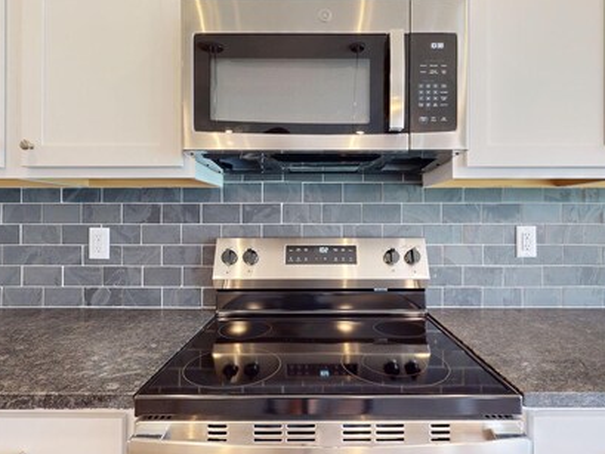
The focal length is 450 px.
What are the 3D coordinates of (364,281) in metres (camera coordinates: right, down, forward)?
(0.21, 0.18, 1.50)

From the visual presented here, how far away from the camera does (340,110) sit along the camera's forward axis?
3.80 ft

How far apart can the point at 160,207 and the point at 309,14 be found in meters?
0.85

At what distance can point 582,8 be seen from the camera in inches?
46.9

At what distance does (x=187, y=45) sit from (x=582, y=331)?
1341mm

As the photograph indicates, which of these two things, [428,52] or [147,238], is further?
[147,238]

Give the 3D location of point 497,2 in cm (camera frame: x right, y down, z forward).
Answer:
(54, -62, 120)

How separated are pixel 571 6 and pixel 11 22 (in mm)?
1550

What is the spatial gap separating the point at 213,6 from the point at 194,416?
0.98 meters

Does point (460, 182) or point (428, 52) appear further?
point (460, 182)

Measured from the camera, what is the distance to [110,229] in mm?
1607

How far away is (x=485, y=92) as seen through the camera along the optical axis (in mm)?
1205

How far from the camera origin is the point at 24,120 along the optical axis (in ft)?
4.09

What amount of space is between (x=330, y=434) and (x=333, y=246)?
770 mm

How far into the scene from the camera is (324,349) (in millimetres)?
1177

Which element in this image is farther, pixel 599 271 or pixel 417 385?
pixel 599 271

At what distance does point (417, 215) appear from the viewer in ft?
5.15

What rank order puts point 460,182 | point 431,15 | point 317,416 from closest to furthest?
point 317,416
point 431,15
point 460,182

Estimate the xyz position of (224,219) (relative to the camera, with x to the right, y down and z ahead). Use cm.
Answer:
(-28, -3, 160)

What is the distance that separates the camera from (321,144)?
116 centimetres

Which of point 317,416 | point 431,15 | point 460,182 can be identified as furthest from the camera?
point 460,182

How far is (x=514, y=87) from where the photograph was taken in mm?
1203

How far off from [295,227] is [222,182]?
0.30 metres
